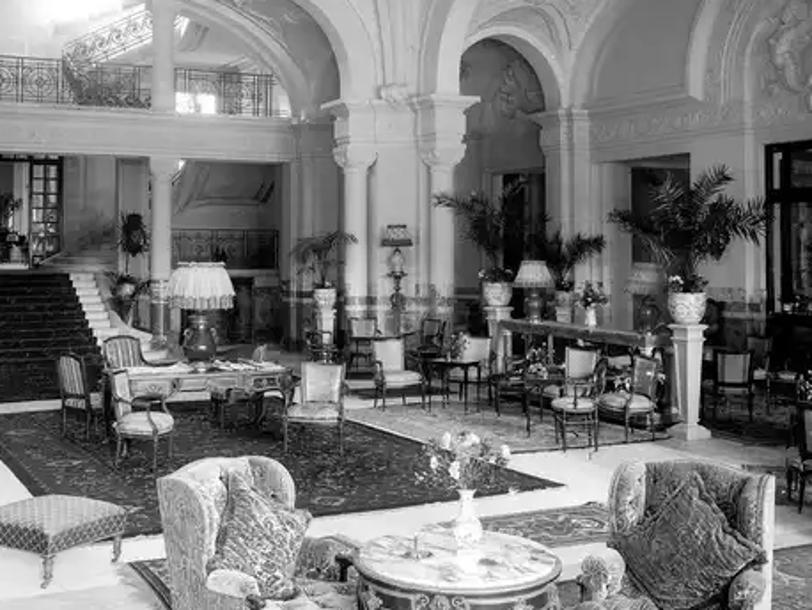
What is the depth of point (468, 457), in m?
5.102
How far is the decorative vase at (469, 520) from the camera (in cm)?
473.0
